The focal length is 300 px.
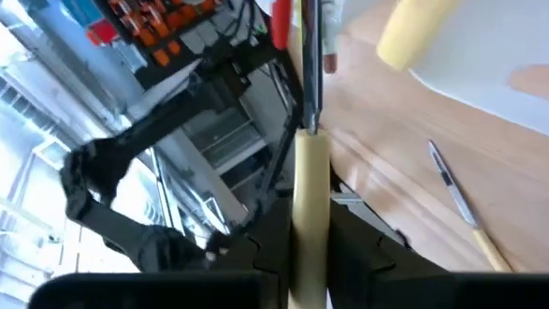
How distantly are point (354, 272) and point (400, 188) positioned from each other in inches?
17.22

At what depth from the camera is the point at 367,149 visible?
0.492 m

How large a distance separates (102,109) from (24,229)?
235.7cm

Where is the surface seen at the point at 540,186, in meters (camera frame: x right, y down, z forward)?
(0.203, 0.025, 0.230)

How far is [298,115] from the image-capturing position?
2.086ft

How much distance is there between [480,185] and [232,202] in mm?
5421

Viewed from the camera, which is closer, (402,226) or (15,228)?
(402,226)

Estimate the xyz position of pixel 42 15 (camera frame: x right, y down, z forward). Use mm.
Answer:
(-2877, -1721, 3706)

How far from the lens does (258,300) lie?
3.5cm

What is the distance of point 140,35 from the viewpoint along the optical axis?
2093 mm

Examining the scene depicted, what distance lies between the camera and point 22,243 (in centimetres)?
280.3

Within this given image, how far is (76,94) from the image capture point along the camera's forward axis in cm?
443.4

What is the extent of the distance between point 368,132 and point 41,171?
419.0 centimetres

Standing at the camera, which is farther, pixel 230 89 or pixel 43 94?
pixel 43 94

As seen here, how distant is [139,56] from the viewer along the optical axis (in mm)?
2436

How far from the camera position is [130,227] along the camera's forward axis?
39.9 cm

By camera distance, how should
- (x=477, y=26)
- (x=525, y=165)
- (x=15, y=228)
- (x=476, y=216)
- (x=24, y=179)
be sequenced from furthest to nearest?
1. (x=24, y=179)
2. (x=15, y=228)
3. (x=476, y=216)
4. (x=525, y=165)
5. (x=477, y=26)

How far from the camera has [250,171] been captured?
5525 mm

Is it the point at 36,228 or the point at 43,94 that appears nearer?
the point at 36,228

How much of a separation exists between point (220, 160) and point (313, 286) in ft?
17.772

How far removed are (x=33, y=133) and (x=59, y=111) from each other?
0.502m

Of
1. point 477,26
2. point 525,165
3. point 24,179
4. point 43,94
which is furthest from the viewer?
point 43,94

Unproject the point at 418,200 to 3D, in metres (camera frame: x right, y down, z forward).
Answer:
(0.208, 0.067, 0.434)
